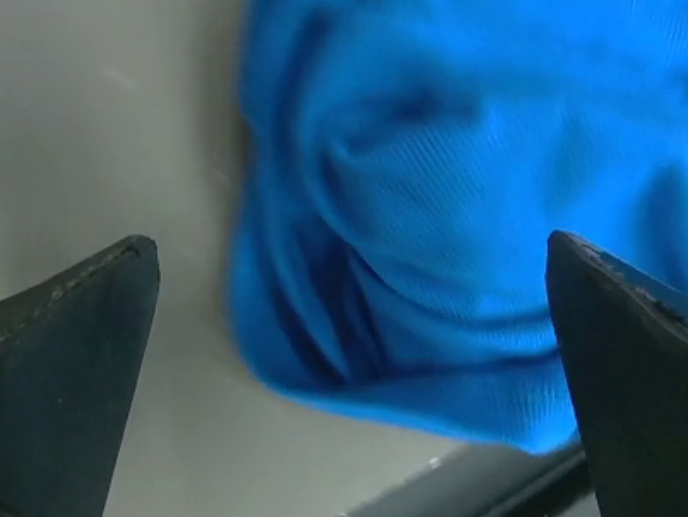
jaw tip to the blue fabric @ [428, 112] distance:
0.053 meters
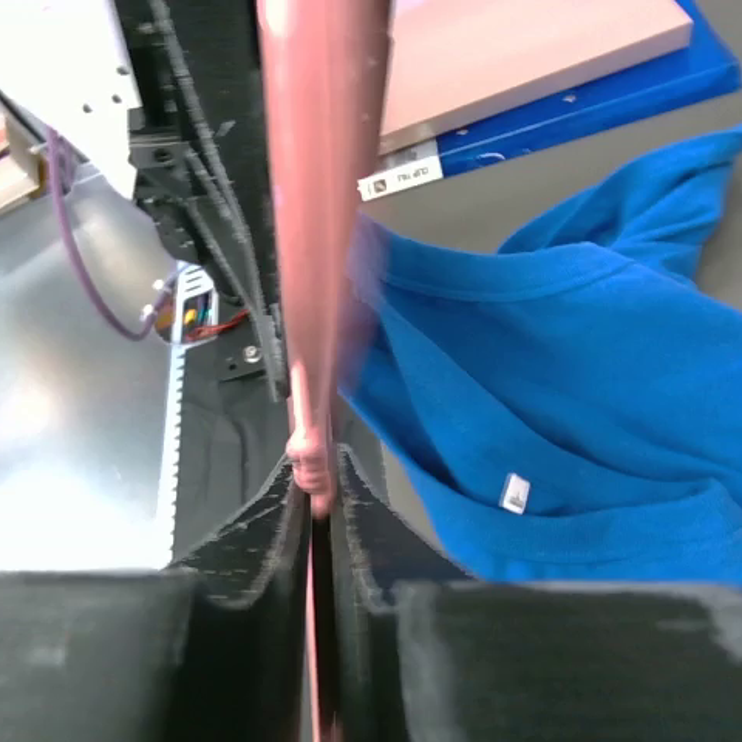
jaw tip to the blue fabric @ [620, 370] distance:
0.208 meters
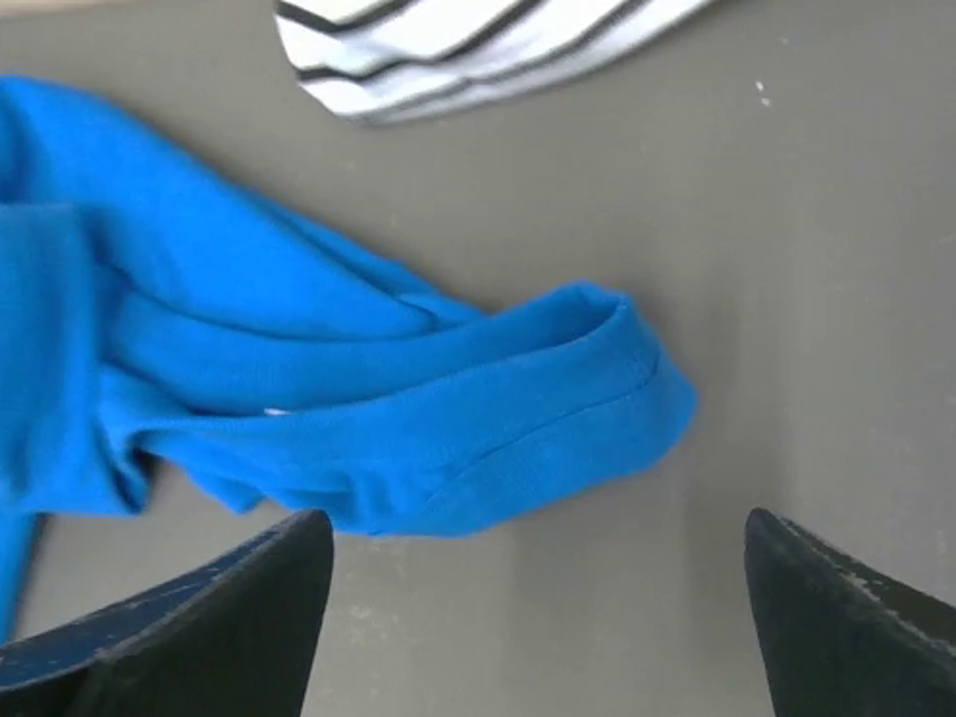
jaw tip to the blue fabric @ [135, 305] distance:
0.174 meters
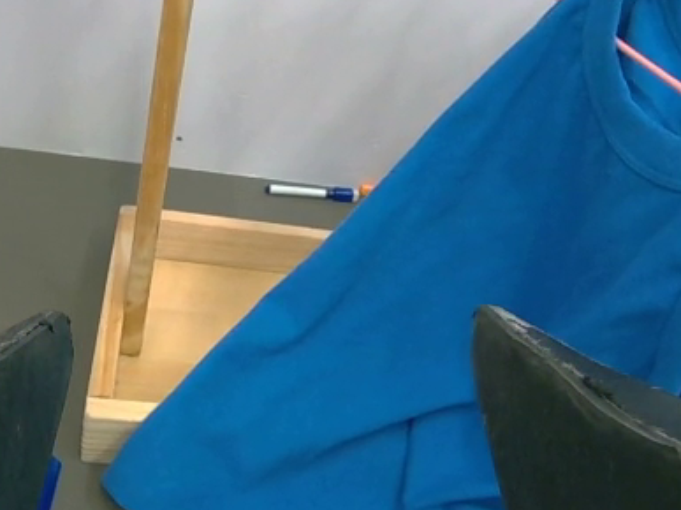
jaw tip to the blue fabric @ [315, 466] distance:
0.308 meters
